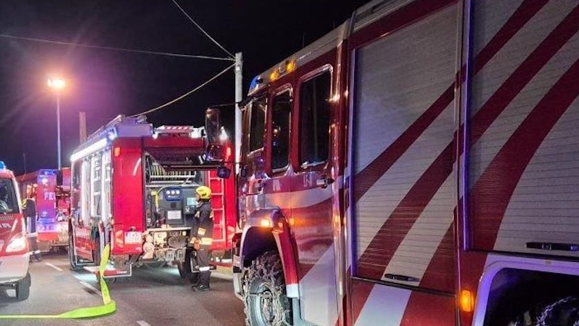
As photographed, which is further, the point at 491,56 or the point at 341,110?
the point at 341,110

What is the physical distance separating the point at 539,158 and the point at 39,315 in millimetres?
8650

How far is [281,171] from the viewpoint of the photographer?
7177mm

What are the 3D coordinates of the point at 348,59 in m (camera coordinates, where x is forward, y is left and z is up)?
(5.89, -0.48, 0.85)

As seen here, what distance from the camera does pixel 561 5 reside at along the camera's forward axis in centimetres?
386

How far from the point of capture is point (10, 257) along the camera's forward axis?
11.2 m

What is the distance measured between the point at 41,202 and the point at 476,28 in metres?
24.1

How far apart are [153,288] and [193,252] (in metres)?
1.10

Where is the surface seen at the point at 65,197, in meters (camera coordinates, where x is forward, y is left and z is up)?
(19.87, 6.67, -1.02)

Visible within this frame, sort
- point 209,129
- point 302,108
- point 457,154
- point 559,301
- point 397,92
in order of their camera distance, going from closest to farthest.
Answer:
point 559,301 < point 457,154 < point 397,92 < point 302,108 < point 209,129

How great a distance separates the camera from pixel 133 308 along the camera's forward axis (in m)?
11.0

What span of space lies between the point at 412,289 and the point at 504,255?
974 millimetres

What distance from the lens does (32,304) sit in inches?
461

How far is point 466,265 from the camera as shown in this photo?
4282 millimetres

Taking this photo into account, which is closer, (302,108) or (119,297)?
(302,108)

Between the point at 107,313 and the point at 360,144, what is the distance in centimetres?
641

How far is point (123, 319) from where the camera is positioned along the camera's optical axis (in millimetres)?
9973

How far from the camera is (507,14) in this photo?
423 cm

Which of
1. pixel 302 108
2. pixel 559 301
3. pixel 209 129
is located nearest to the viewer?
pixel 559 301

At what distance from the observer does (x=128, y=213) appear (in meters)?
13.5

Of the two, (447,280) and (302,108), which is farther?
(302,108)

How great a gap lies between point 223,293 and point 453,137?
356 inches

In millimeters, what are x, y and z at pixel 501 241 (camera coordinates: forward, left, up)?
(4046, -1186, -450)
